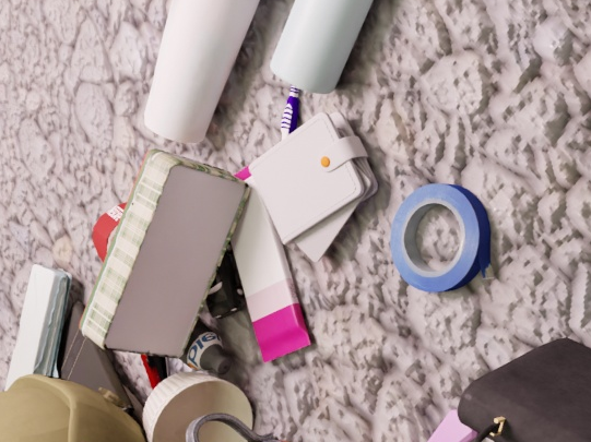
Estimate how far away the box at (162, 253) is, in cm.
100.8
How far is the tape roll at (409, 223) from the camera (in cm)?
85.6
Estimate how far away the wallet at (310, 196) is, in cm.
93.9
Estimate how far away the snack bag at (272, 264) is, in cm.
102.0
